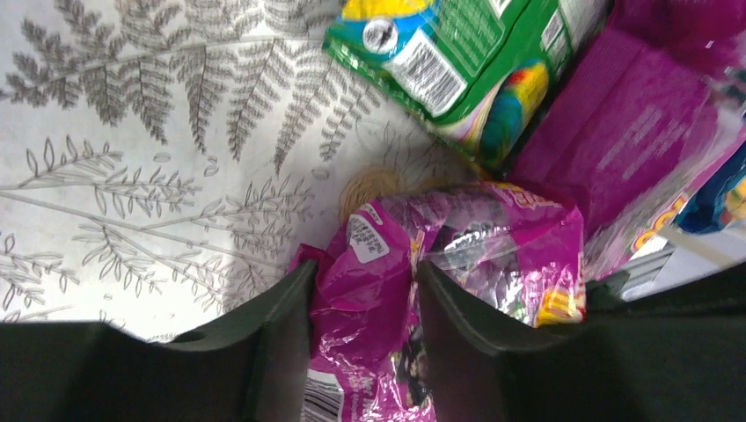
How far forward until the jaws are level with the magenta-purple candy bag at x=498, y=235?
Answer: 0.7cm.
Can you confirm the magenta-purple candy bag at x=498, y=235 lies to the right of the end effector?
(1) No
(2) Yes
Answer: 2
